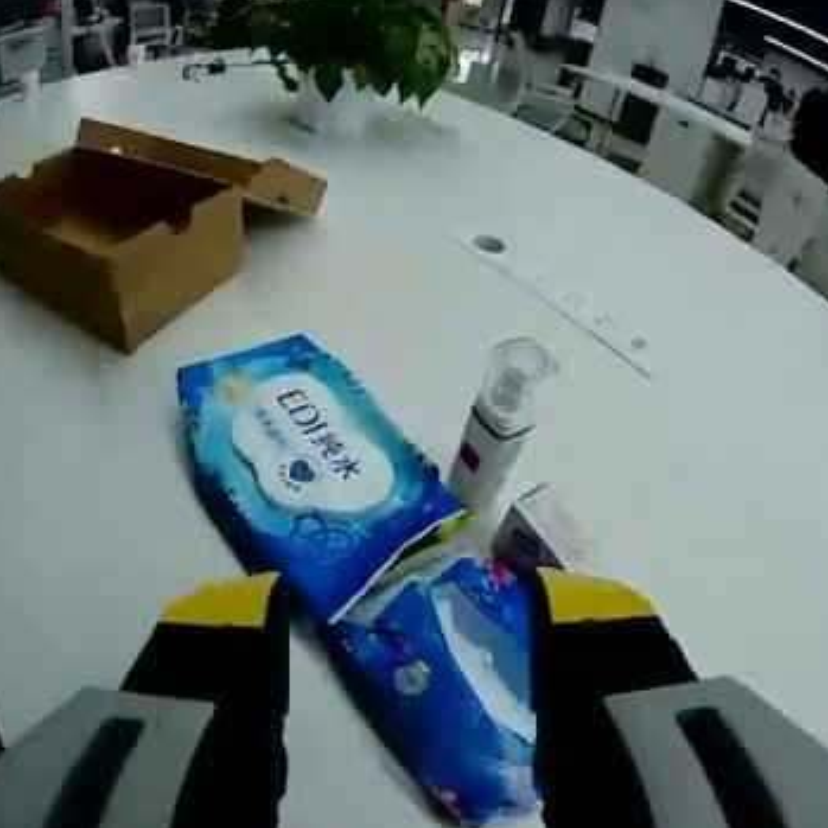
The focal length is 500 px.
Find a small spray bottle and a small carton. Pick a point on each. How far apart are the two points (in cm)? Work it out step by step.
Small spray bottle: at (501, 421), depth ≈ 24.6 cm
Small carton: at (537, 534), depth ≈ 23.1 cm
Difference in the image plane ≈ 5.9 cm
Depth difference = 24.6 - 23.1 = 1.5 cm
Total distance = √(difference in the image plane² + depth difference²) = √(5.9² + 1.5²) = 6.1 cm
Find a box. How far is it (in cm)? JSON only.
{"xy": [115, 259], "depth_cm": 31.0}
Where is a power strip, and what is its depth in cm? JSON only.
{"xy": [485, 247], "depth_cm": 56.8}
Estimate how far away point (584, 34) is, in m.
4.58
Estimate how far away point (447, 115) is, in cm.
103.7
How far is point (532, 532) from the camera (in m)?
0.23
